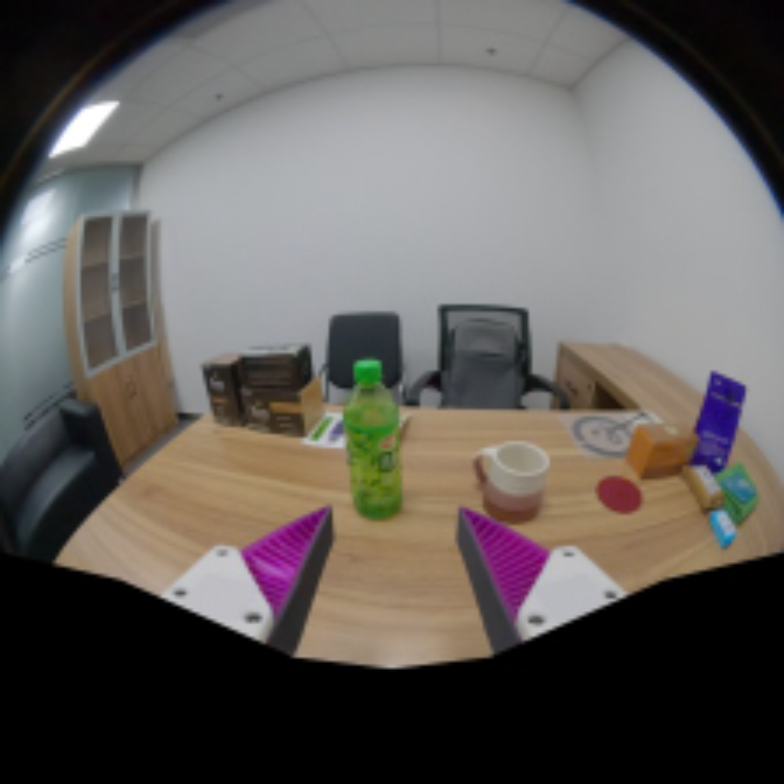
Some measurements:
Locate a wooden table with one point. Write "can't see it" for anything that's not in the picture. column 393, row 596
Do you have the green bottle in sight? Yes.
